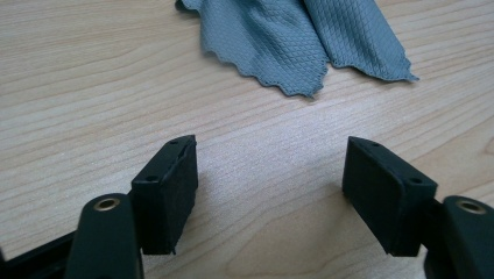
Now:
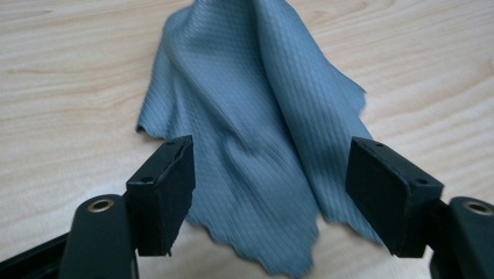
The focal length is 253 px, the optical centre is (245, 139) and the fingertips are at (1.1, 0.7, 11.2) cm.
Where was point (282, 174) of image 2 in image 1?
[297, 30]
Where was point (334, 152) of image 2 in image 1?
[342, 9]
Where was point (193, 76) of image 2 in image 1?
out of view
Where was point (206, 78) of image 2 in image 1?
out of view
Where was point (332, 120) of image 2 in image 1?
out of view
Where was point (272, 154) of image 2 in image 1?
[288, 18]
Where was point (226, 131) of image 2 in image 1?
[251, 2]
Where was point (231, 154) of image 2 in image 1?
[254, 17]
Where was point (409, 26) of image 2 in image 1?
out of view
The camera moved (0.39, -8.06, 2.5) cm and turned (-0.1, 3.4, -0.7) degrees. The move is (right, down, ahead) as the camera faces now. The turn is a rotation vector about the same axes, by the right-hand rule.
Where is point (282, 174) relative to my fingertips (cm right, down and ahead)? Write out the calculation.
In image 1: (297, 30)
Lens distortion: small
Corrected for the turn = (297, 30) rotated by (0.1, -3.4, 0.7) degrees = (283, 31)
Shift in y = 31 - 174 = -143 px
Pixels from centre = 31 - 139 = -108 px
Depth = (focal length * move down - pixels from centre * move ahead) / shift = (253 * (-8.06) - (-108) * 2.5) / (-143) = (-2039.18 - (-270)) / (-143) = -1769.18 / (-143) = 12.4 cm
Right of the camera = (x - centre x) * depth / focal length = (282 - 245) * 12.4 / 253 = 1.8 cm
Down from the camera = (y - centre y) * depth / focal length = (174 - 139) * 12.4 / 253 = 1.7 cm
From the fingertips = (right, down, depth) - fingertips = (1.8, 1.7, 12.4) - (1.1, 0.7, 11.2) = (0.7, 1.0, 1.2) cm
Is that point where the fingertips would close? maybe
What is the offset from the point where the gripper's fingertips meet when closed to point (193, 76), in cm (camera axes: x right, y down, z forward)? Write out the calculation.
In image 1: out of view, so can't triangulate
Depth by eye: about 14.0 cm
Right of the camera = (x - centre x) * depth / focal length = (193 - 245) * 14.0 / 253 = -2.9 cm
Down from the camera = (y - centre y) * depth / focal length = (76 - 139) * 14.0 / 253 = -3.5 cm
From the fingertips = (right, down, depth) - fingertips = (-2.9, -3.5, 14.0) - (1.1, 0.7, 11.2) = (-4.0, -4.2, 2.8) cm
Is that point where the fingertips would close? no
